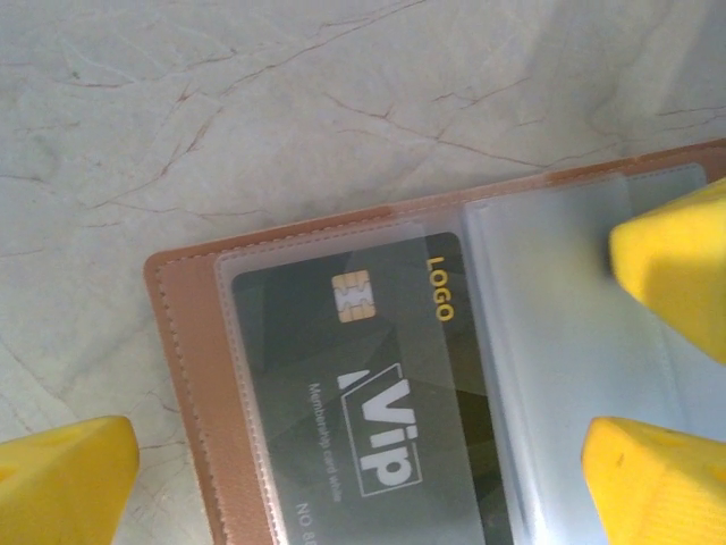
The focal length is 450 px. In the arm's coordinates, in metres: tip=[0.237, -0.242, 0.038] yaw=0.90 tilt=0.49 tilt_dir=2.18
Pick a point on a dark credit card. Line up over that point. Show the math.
Dark credit card: at (340, 375)
Spot straight below the gripper: (349, 418)
Offset right in the picture ≈ -0.002 m
Offset up in the picture ≈ 0.011 m
Picture right, in the arm's axes = (cos(yaw), sin(yaw)) = (cos(0.90), sin(0.90)) = (0.622, 0.783)
Picture up, in the arm's axes = (-sin(yaw), cos(yaw)) = (-0.783, 0.622)
Move = offset right * picture right + offset up * picture up = -0.002 * (0.622, 0.783) + 0.011 * (-0.783, 0.622) = (-0.010, 0.005) m
New position = tip + move = (0.237, -0.242) + (-0.010, 0.005) = (0.227, -0.237) m
Length of the move = sqrt((-0.010)^2 + 0.005^2) = 0.011 m
Lined up already (within 0.02 m)? 0.011 < 0.02, so yes
